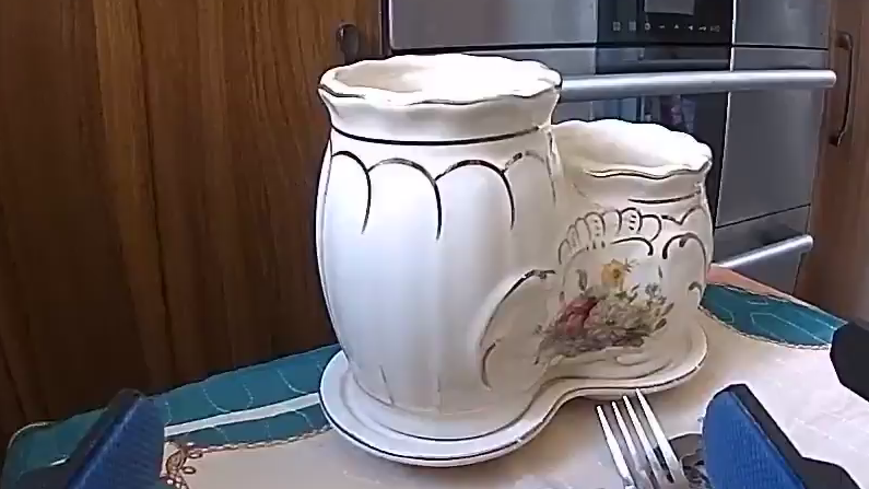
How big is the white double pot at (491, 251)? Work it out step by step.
Actual span ~ 15.1 cm
Opposite edges: (514, 59), (514, 450)
Apparent span = 450 - 59 = 391 px
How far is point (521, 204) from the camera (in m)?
0.22
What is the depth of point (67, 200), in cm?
44.5
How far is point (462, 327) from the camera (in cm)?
22.2
